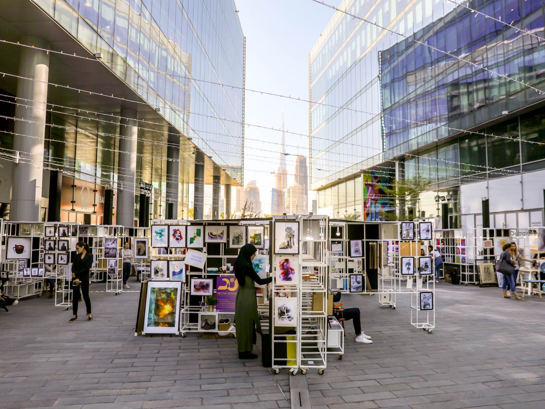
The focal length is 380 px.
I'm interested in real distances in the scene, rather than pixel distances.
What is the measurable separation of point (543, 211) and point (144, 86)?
73.9ft

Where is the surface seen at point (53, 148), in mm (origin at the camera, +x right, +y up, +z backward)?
(-15751, 4017, -28126)

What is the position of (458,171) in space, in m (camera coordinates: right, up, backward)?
(13.45, 2.40, -27.43)

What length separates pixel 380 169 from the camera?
3760cm

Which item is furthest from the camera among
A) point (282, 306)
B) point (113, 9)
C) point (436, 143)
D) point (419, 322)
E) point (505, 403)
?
point (436, 143)

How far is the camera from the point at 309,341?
6.28 m

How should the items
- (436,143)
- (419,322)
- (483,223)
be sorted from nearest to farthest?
(419,322) < (483,223) < (436,143)

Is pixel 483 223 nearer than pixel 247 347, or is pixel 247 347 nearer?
pixel 247 347

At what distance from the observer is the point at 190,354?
696cm

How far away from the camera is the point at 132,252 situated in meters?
18.6

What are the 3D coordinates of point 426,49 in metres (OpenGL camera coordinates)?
(11.66, 11.73, -28.90)

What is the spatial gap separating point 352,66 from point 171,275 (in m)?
38.1

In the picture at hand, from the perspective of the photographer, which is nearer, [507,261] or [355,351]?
[355,351]

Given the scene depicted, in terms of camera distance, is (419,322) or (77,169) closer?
(419,322)

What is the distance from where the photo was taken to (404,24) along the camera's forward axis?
103 feet

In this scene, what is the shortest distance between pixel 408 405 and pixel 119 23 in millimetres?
19296

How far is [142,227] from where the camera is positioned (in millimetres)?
19886

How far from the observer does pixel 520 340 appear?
7.73 meters

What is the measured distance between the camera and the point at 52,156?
92.0 ft

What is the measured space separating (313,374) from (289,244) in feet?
6.70

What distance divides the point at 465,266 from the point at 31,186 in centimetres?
1948

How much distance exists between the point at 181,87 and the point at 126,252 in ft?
41.9

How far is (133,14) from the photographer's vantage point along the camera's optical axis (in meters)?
19.3
